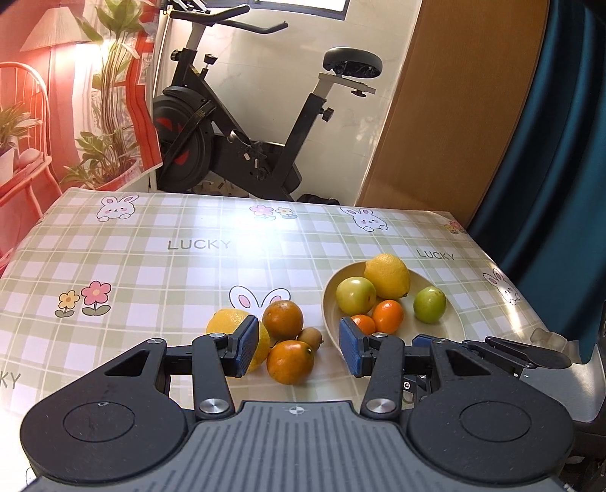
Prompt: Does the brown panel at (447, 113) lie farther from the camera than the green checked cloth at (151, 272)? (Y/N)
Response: Y.

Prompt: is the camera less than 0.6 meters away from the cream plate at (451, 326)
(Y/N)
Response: Y.

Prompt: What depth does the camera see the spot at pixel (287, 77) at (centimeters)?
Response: About 112.0 centimeters.

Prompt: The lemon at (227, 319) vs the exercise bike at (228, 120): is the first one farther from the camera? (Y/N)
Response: N.

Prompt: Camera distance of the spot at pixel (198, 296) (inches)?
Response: About 12.3 inches.

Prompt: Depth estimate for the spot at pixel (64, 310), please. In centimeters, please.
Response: About 24.1 centimeters.

